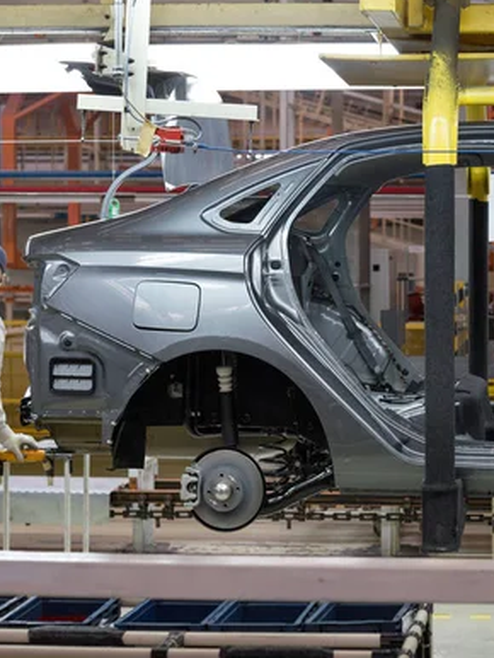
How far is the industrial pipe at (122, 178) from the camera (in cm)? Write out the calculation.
Edge pixels: (152, 151), (102, 219)
Real span ~ 36.0 cm
Span in the image = sqrt((152 - 102)**2 + (219 - 151)**2) = 84 px
Focal length ~ 1270 px
Depth = focal length * real span / span in the image = 1270 * 36.0 / 84 = 544.3 cm
